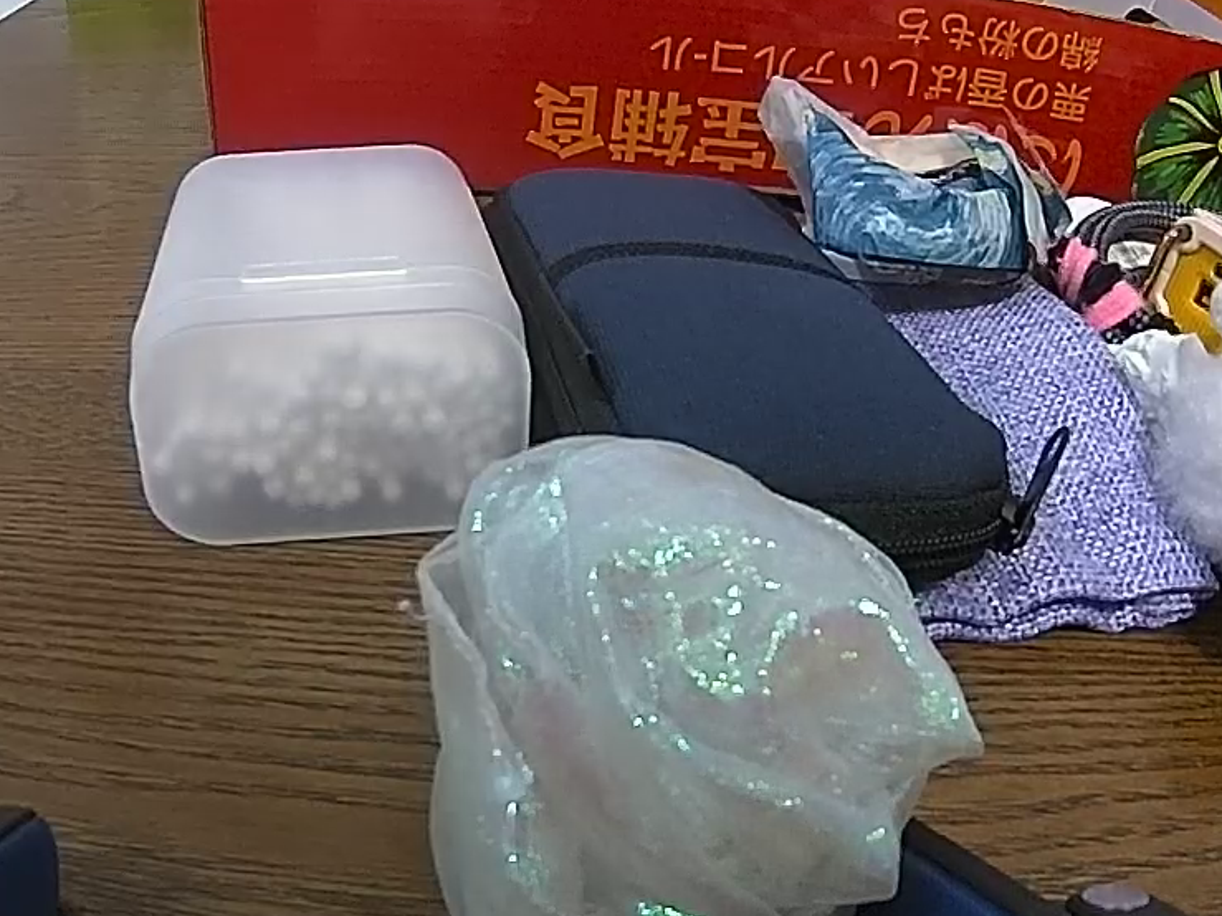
I'm wondering whether the frosted plastic container located at (326, 348) is less wide than 0.1 metres. Return a boolean.
true
Which lies at a shorter distance from the camera: the frosted plastic container located at (326, 348) or the cardboard box located at (520, 12)?
the frosted plastic container
